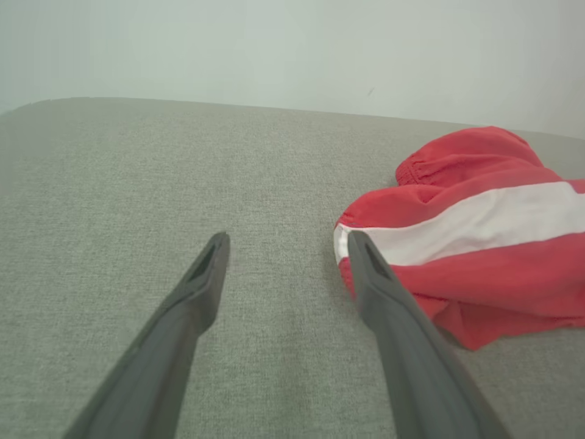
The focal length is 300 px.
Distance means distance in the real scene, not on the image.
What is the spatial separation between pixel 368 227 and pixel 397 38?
0.558m

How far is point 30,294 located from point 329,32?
0.602 m

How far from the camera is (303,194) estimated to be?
0.251 meters

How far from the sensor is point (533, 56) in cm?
61.9

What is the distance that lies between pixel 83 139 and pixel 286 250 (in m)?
0.251

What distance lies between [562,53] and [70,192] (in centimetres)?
91.8

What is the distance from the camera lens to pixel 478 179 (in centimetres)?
18.1

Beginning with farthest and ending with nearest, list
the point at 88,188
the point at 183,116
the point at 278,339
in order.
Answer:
the point at 183,116 → the point at 88,188 → the point at 278,339

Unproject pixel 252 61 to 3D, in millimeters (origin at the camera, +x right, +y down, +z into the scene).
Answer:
(-76, -304, 568)

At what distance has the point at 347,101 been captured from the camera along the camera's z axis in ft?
2.077

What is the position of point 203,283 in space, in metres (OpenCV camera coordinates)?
(-0.025, 0.018, 0.082)

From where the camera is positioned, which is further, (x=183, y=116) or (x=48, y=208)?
(x=183, y=116)

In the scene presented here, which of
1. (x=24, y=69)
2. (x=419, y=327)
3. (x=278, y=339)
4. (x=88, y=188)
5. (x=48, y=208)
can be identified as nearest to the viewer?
(x=419, y=327)

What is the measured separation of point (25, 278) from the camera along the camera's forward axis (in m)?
0.167

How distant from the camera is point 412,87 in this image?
2.073 feet

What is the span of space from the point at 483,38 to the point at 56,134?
0.748 meters

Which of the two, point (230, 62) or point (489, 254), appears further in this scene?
point (230, 62)

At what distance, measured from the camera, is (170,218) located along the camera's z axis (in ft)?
0.700

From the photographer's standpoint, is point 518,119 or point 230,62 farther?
point 518,119

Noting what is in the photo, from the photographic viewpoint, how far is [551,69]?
63.9 centimetres

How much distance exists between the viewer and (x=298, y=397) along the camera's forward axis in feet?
0.474

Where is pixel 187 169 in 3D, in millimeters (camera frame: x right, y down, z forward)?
(-94, -45, 262)

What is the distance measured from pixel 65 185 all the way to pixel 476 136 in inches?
13.22
